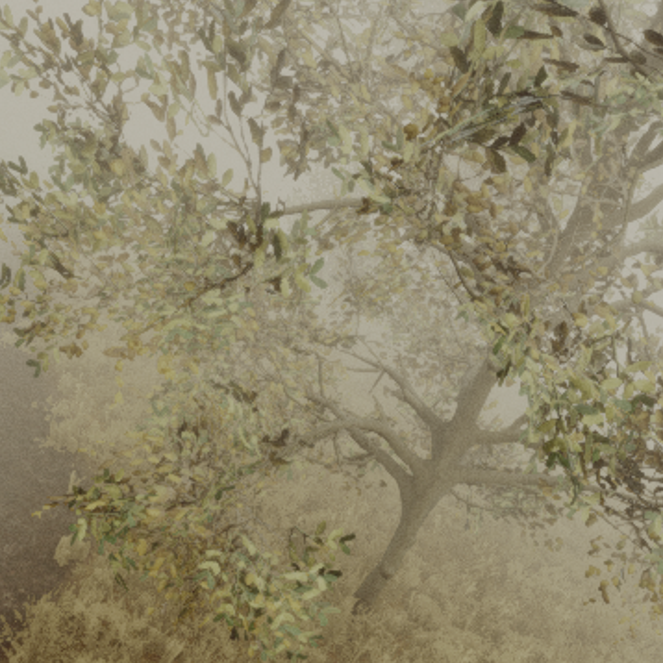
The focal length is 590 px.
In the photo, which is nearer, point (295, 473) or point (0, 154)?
point (295, 473)

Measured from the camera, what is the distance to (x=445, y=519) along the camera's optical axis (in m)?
9.58

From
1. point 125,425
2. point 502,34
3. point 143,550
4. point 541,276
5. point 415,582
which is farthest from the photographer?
point 125,425

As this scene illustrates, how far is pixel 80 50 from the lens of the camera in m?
4.40

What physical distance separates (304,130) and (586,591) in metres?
9.60

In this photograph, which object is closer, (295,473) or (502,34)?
(502,34)

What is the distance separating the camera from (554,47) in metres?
4.13

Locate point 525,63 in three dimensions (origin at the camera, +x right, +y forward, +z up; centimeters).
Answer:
(126, 406, 165)

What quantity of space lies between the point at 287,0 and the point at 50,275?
441 inches

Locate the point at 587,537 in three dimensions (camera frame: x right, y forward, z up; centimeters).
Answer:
(548, 1168, -441)

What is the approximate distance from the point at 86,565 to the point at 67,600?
1.18 metres

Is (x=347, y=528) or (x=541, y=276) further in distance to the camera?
(x=347, y=528)

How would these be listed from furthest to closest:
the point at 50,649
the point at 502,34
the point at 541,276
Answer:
the point at 50,649 → the point at 541,276 → the point at 502,34

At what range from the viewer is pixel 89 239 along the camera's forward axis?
5016mm

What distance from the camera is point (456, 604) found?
7956 millimetres

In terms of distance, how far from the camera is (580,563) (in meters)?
10.2

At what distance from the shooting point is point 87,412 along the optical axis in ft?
30.6

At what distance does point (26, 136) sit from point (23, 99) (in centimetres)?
1821

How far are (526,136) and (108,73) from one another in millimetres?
2975

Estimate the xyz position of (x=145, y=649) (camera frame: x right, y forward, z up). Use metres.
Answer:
(-1.81, 5.45, -3.11)

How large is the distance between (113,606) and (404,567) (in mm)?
4274

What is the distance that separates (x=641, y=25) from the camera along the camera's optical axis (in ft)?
25.3

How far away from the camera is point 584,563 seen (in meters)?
11.1
